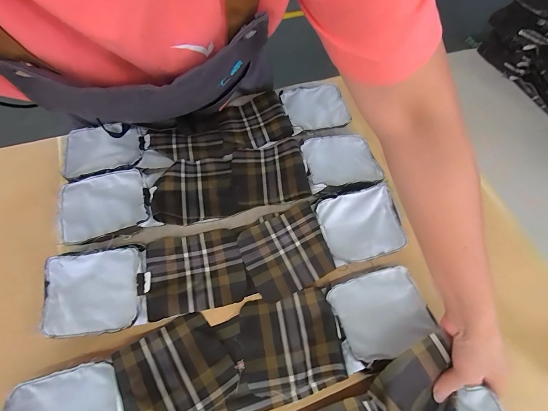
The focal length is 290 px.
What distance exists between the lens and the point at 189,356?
0.38 metres

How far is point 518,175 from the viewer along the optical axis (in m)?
0.69

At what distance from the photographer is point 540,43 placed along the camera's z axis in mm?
587

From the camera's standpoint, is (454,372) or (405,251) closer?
(454,372)

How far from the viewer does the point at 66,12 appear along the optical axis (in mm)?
190

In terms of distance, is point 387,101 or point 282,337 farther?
point 282,337

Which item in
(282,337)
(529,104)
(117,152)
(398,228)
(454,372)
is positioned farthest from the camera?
(529,104)

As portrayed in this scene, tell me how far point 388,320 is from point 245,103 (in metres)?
0.47

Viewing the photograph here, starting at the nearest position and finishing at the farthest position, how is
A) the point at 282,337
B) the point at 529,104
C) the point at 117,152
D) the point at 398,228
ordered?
the point at 282,337 → the point at 398,228 → the point at 117,152 → the point at 529,104

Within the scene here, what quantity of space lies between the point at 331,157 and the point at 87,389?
48.0 centimetres

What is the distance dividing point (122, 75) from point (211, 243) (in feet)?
0.88

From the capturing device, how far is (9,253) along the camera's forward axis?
1.584 feet

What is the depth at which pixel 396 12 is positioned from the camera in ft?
0.67

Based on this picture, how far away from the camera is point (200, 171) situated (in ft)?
1.69

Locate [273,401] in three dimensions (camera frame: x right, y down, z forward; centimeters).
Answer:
(-0.1, 24.1, 35.9)

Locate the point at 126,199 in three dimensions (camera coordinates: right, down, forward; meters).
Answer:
(-0.242, -0.009, 0.479)

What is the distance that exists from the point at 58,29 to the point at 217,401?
395 mm

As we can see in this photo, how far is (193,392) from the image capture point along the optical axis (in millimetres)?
353

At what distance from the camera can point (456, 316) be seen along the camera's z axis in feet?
1.06

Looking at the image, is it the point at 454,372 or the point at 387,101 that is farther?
the point at 454,372

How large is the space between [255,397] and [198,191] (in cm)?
31.1

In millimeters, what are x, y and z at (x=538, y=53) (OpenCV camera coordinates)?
(539, -308, 596)

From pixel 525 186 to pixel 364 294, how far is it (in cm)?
55.4
